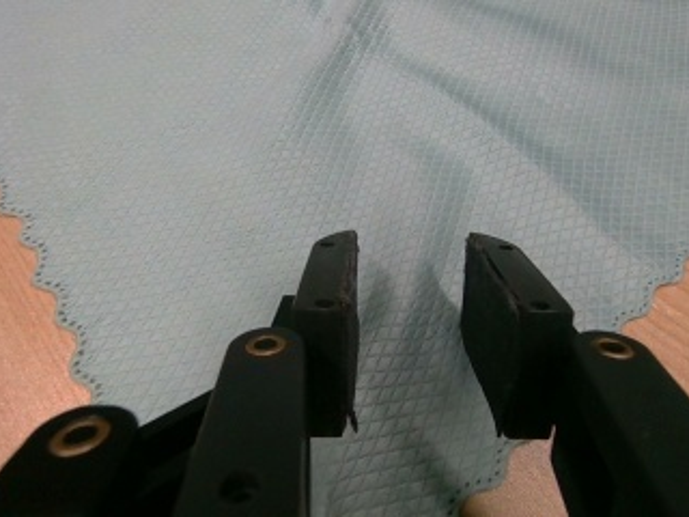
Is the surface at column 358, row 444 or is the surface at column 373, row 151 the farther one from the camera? Of the surface at column 358, row 444 and the surface at column 373, row 151, the one with the larger depth is the surface at column 373, row 151.
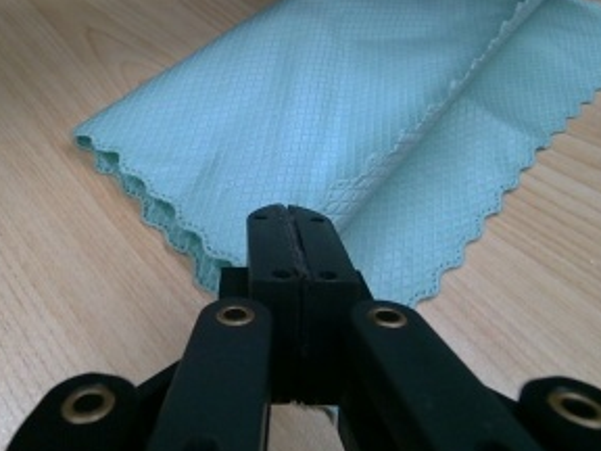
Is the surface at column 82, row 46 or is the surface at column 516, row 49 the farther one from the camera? Of the surface at column 82, row 46 and the surface at column 516, row 49, the one with the larger depth is the surface at column 516, row 49.
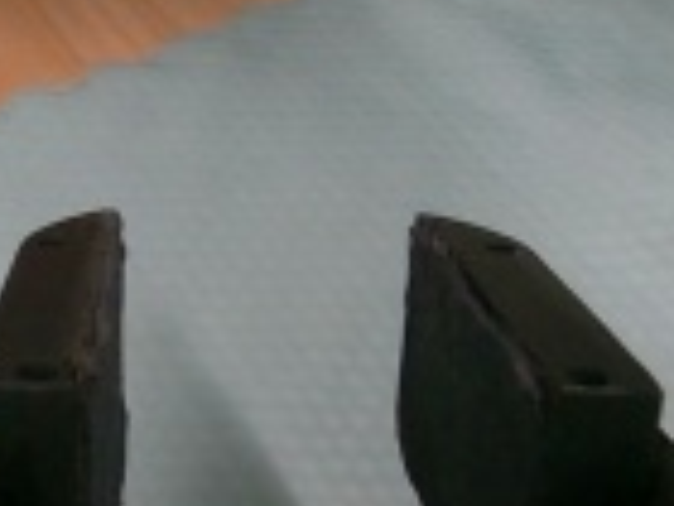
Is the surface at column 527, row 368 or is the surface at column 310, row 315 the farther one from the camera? Of the surface at column 527, row 368 and the surface at column 310, row 315, the one with the larger depth is the surface at column 310, row 315.
